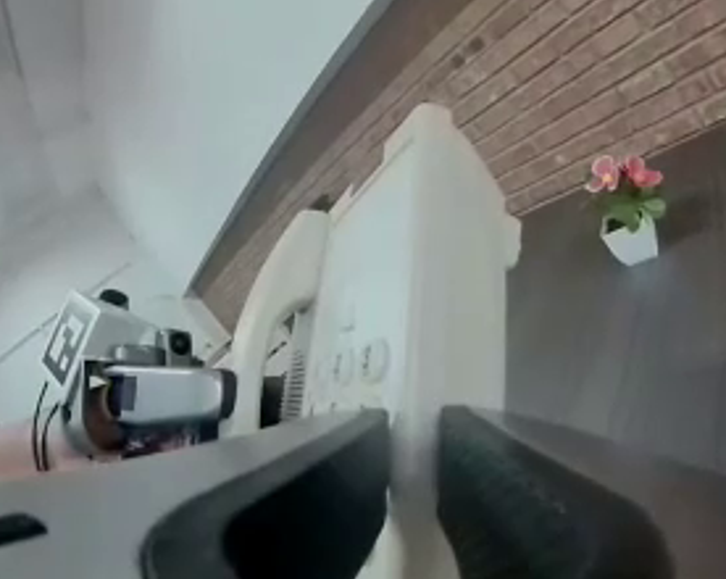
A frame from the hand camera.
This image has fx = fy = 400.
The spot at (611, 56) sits 63.3 centimetres from the camera.
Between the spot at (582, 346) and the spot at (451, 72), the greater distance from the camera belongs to the spot at (451, 72).
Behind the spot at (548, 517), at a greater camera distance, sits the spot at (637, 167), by 37.8 centimetres.
